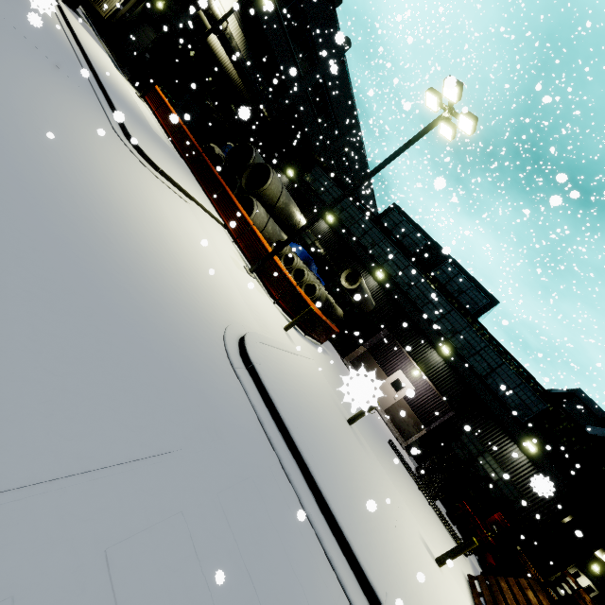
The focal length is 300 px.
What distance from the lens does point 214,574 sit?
112 inches

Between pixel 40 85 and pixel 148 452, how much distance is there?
29.2 feet

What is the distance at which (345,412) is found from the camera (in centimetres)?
1024

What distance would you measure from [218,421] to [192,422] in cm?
56

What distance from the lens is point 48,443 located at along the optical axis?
2385 millimetres

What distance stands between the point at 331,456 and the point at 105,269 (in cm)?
561

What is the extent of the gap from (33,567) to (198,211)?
11.7 meters

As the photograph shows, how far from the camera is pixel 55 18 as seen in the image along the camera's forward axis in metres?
13.6

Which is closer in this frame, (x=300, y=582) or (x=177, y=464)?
(x=177, y=464)

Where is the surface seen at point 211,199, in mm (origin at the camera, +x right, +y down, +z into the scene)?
(-4507, -5067, 14945)

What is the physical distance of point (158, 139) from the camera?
14.1 metres

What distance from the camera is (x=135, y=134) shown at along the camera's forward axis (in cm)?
1077

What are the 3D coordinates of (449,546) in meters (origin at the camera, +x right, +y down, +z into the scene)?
(5.36, 8.92, 11.04)

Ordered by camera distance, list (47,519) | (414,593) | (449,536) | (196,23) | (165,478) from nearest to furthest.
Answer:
(47,519), (165,478), (414,593), (449,536), (196,23)

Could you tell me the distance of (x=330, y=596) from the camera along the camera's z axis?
158 inches

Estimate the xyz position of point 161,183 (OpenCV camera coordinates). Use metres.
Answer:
(-4.87, -4.09, 10.43)

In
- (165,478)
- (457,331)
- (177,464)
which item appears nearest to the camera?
(165,478)

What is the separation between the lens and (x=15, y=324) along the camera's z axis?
2787 millimetres

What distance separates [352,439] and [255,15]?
87.6 ft

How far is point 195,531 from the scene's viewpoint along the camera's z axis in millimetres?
2965

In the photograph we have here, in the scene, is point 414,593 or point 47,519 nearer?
point 47,519

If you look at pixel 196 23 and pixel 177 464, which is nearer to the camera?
pixel 177 464

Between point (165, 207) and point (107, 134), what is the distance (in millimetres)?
2657
